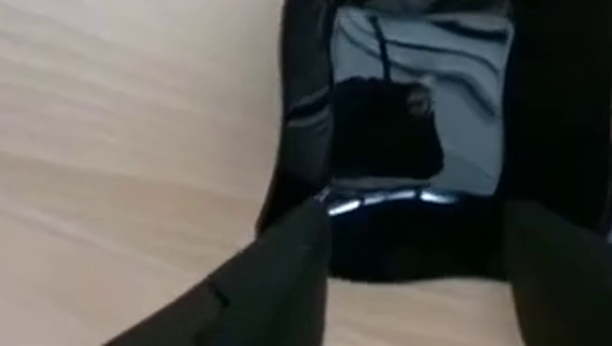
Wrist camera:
Prompt: Taking 5 cm as the threshold, is pixel (180, 299) beyond it from the camera? (yes/no)
Response: yes

Prompt: Estimate the true distance between pixel (158, 165) and pixel (180, 299). No need to be exact.
Response: around 12 cm

Prompt: How far from pixel (99, 48) is pixel (162, 16)? No need to be exact.
Response: around 2 cm

Prompt: distance camera pixel (222, 14)
No need to be exact.
Response: around 18 cm

Prompt: Where along the depth axis is pixel (99, 48), counting from the camera? No need to be exact.
Response: around 18 cm

